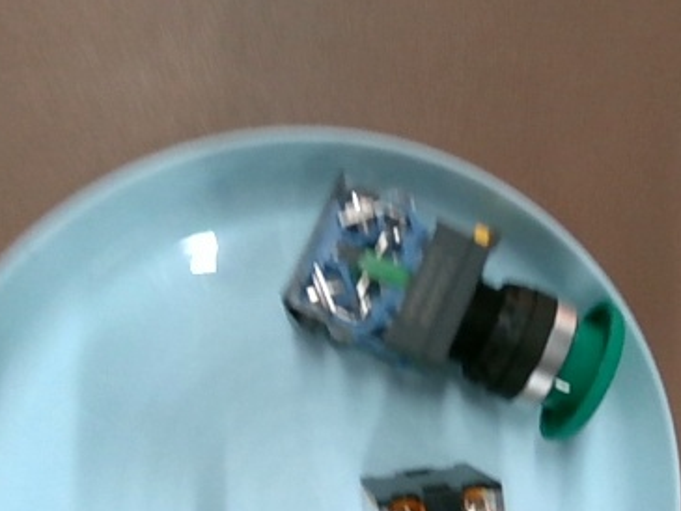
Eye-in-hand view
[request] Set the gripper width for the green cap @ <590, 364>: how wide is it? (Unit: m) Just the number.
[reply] 0.012
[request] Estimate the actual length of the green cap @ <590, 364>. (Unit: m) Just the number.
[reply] 0.035
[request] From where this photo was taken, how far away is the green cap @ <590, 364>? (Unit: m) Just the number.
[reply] 0.177
